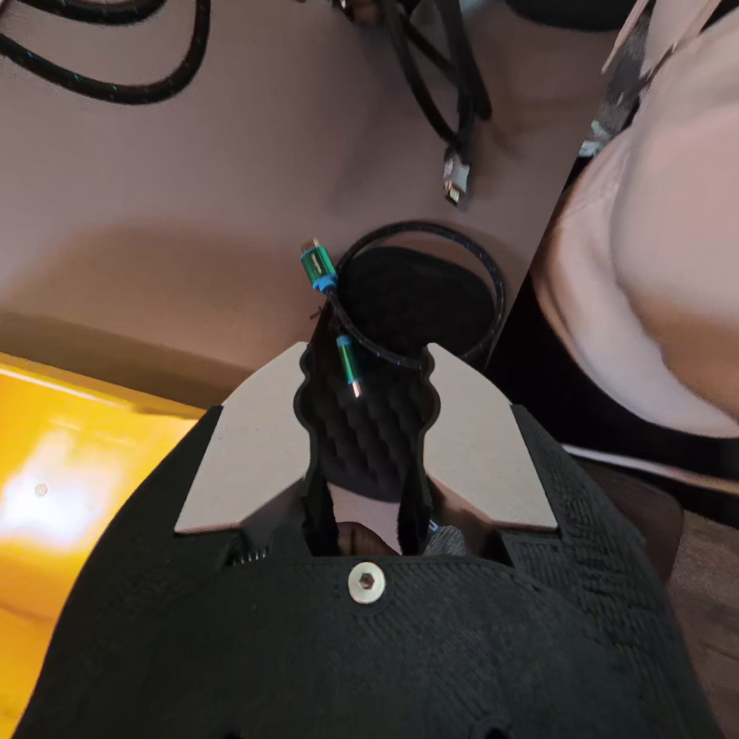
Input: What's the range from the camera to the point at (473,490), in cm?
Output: 6.8
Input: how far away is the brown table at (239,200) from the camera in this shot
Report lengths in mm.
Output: 261
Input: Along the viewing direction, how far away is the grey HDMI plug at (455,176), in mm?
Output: 232
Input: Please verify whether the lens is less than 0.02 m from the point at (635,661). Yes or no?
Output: No.
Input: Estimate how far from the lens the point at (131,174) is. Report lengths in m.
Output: 0.268
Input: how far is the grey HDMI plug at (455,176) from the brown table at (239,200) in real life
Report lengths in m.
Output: 0.176
